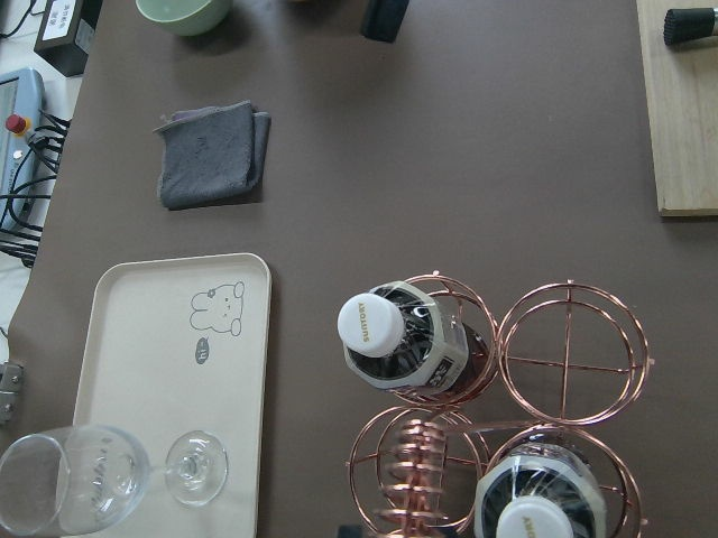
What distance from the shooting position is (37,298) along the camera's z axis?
638mm

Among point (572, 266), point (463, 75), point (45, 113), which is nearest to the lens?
point (572, 266)

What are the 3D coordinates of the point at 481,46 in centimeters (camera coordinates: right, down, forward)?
(13.4, -24.7, 57.0)

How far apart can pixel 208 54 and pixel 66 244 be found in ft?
0.994

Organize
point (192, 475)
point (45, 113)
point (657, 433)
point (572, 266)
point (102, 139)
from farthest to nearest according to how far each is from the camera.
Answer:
point (45, 113) > point (102, 139) > point (192, 475) > point (572, 266) > point (657, 433)

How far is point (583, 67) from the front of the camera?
0.530 m

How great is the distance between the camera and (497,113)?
0.541 metres

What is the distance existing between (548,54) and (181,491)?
22.86 inches

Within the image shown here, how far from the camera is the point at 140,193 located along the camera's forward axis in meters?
0.643

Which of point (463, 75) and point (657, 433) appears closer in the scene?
point (657, 433)

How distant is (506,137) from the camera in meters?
0.531

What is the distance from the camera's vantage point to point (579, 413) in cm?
44.1

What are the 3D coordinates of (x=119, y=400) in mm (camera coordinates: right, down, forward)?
(-260, 139, 564)

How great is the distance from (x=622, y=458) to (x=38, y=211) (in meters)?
0.862

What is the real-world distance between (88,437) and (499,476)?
0.289 m

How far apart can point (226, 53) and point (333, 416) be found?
47.8 centimetres

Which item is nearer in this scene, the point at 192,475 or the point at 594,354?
the point at 594,354

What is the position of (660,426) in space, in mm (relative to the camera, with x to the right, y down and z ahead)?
(244, 125, 422)

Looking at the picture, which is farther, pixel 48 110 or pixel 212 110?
pixel 48 110

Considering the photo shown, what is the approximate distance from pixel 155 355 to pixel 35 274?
0.220 meters

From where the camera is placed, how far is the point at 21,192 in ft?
2.636

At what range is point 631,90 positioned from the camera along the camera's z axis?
0.509m

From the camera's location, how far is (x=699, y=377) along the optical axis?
1.390 feet
